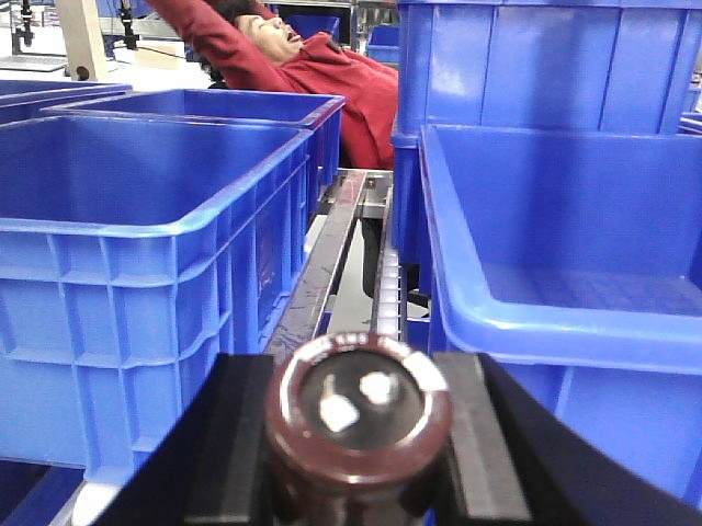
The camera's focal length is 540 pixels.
In this picture, how far from the camera is the surface at (643, 422)? Give it in cm. Digits only. 20.7
What's the distance to the capacitor seen at (359, 409) from the camera position? Give it in cm. Digits only. 8.6
The surface at (518, 308) vs the roller track seen at (384, 264): is the first one farther from the camera? Write 1 for yes and 0 for no. 0
So which is further, the surface at (27, 420) or the surface at (122, 235)? surface at (27, 420)
Depth to the surface at (66, 249), please. Give it in cm. Digits only. 27.5
Camera-to-surface at (419, 219) range? Give it in cm. Digits only. 66.3
Depth reading at the surface at (41, 182)? Give it in cm. Digits only. 62.7
